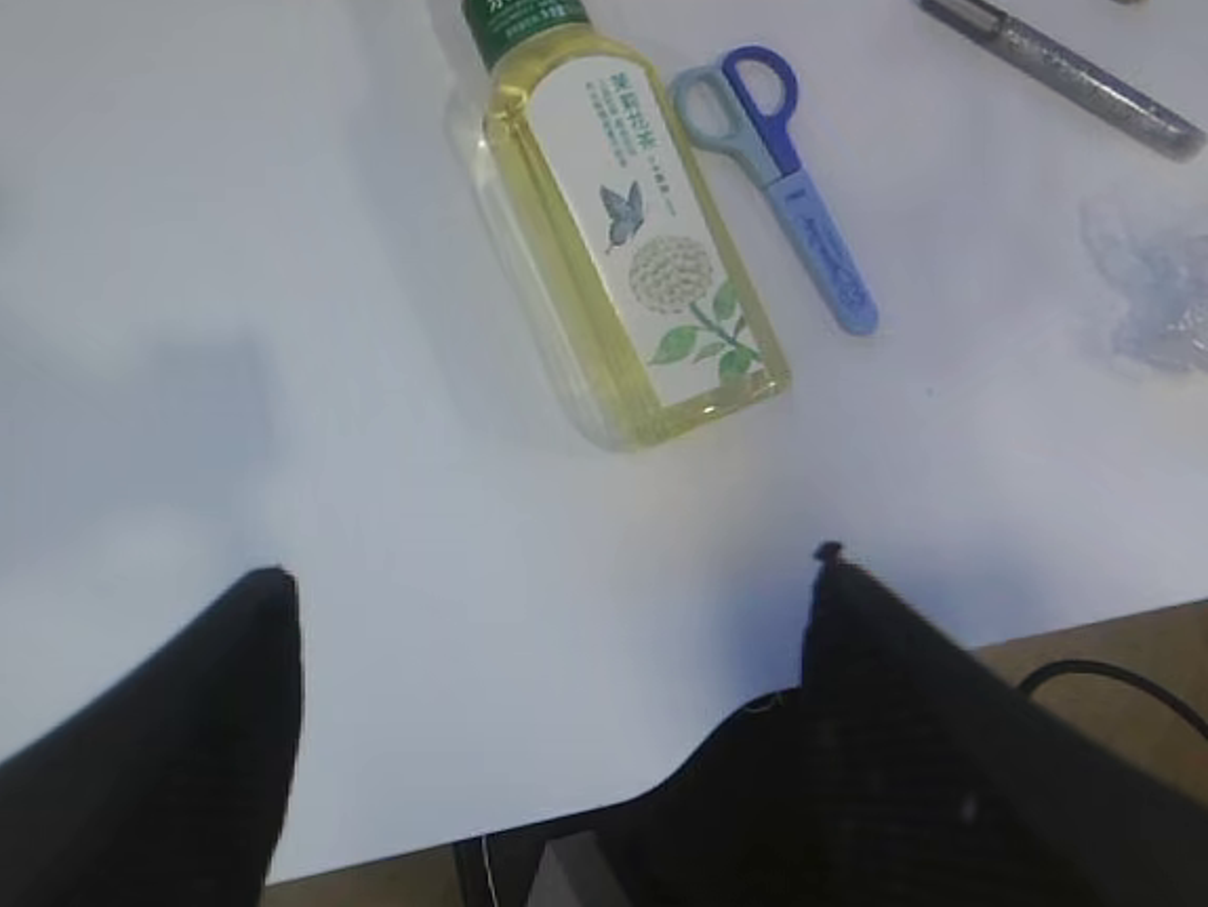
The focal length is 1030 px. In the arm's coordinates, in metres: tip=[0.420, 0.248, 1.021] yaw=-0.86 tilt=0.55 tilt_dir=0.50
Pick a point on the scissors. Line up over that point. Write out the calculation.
Scissors: pixel (756, 139)
Going straight down, the gripper lands at: (454, 571)
Offset right in the picture ≈ 0.114 m
Offset up in the picture ≈ 0.168 m
Picture right, in the arm's axes = (cos(yaw), sin(yaw)) = (cos(-0.86), sin(-0.86)) = (0.652, -0.758)
Picture up, in the arm's axes = (-sin(yaw), cos(yaw)) = (0.758, 0.652)
Move = offset right × picture right + offset up × picture up = 0.114 × (0.652, -0.758) + 0.168 × (0.758, 0.652) = (0.202, 0.023) m
Goal = tip + move = (0.420, 0.248) + (0.202, 0.023) = (0.622, 0.271) m
Distance to move = √(0.202² + 0.023²) = 0.203 m
Already lined up (within 0.02 m)? 0.203 ≥ 0.02, so no
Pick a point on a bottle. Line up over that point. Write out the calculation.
Bottle: pixel (668, 337)
Going straight down, the gripper lands at: (454, 571)
Offset right in the picture ≈ 0.064 m
Offset up in the picture ≈ 0.076 m
Picture right, in the arm's axes = (cos(yaw), sin(yaw)) = (cos(-0.86), sin(-0.86)) = (0.652, -0.758)
Picture up, in the arm's axes = (-sin(yaw), cos(yaw)) = (0.758, 0.652)
Move = offset right × picture right + offset up × picture up = 0.064 × (0.652, -0.758) + 0.076 × (0.758, 0.652) = (0.099, 0.001) m
Goal = tip + move = (0.420, 0.248) + (0.099, 0.001) = (0.519, 0.249) m
Distance to move = √(0.099² + 0.001²) = 0.099 m
Already lined up (within 0.02 m)? 0.099 ≥ 0.02, so no
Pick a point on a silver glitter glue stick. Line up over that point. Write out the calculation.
Silver glitter glue stick: pixel (1051, 64)
Going straight down, the gripper lands at: (454, 571)
Offset right in the picture ≈ 0.237 m
Offset up in the picture ≈ 0.205 m
Picture right, in the arm's axes = (cos(yaw), sin(yaw)) = (cos(-0.86), sin(-0.86)) = (0.652, -0.758)
Picture up, in the arm's axes = (-sin(yaw), cos(yaw)) = (0.758, 0.652)
Move = offset right × picture right + offset up × picture up = 0.237 × (0.652, -0.758) + 0.205 × (0.758, 0.652) = (0.310, -0.046) m
Goal = tip + move = (0.420, 0.248) + (0.310, -0.046) = (0.730, 0.202) m
Distance to move = √(0.310² + (-0.046)²) = 0.313 m
Already lined up (within 0.02 m)? 0.313 ≥ 0.02, so no
